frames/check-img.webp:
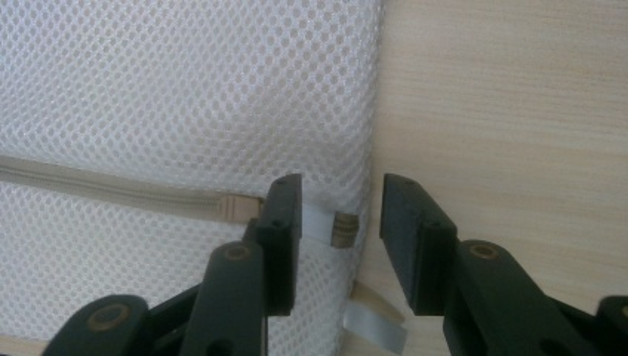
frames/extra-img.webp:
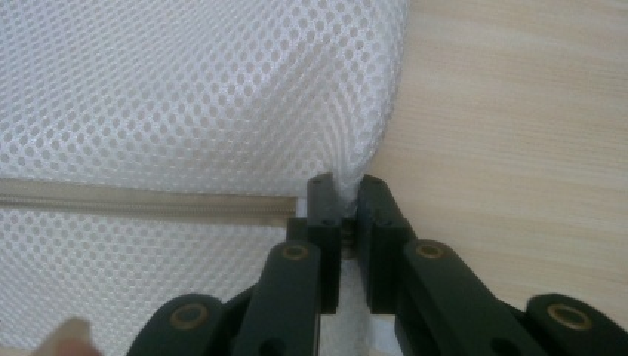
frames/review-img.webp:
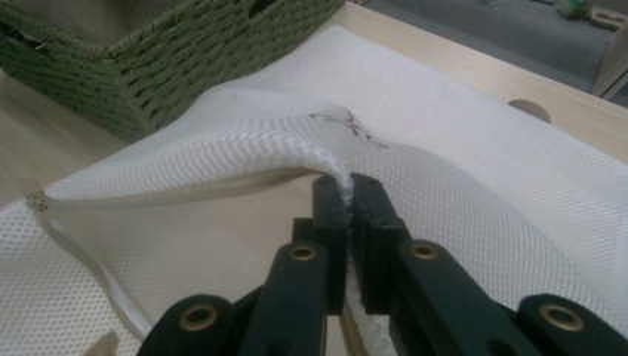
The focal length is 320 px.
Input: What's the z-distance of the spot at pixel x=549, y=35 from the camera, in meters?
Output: about 1.653 m
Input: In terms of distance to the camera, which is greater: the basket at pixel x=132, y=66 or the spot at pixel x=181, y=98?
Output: the spot at pixel x=181, y=98
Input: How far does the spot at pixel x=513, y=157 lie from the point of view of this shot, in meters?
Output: about 0.322 m
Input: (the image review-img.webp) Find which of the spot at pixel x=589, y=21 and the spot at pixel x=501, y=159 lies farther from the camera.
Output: the spot at pixel x=589, y=21
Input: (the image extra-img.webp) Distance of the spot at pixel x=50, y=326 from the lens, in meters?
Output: about 0.128 m
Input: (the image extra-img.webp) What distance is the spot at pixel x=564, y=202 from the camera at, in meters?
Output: about 0.151 m
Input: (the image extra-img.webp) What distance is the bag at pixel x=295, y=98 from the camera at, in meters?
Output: about 0.099 m
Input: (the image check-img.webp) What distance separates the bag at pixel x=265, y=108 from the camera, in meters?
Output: about 0.106 m
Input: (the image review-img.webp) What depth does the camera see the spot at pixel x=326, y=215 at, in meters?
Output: about 0.085 m
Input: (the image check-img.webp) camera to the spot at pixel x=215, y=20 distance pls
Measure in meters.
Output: about 0.106 m
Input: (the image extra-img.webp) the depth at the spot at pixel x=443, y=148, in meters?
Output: about 0.150 m
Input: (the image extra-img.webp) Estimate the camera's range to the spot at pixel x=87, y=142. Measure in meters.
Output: about 0.101 m
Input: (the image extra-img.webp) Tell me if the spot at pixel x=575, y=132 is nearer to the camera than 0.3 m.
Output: yes
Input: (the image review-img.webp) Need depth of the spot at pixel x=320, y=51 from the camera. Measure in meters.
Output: about 0.392 m
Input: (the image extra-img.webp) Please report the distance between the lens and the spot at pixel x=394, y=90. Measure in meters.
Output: about 0.101 m
